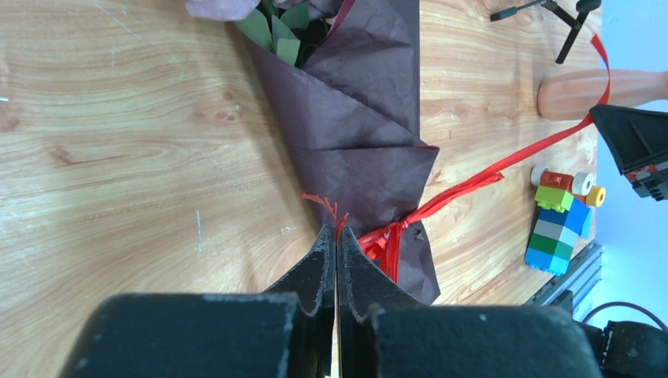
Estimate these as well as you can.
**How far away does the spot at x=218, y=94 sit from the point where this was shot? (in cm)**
The camera is 18 cm from the spot at x=218, y=94.

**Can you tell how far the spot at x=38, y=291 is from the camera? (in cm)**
The spot at x=38, y=291 sits about 14 cm away.

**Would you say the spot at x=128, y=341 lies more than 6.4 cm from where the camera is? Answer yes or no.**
no

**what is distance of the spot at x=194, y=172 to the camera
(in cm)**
Approximately 17 cm.

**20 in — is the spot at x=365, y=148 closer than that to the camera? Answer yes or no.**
yes

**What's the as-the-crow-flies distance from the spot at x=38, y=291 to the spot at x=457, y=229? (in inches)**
I'd say 12 in.

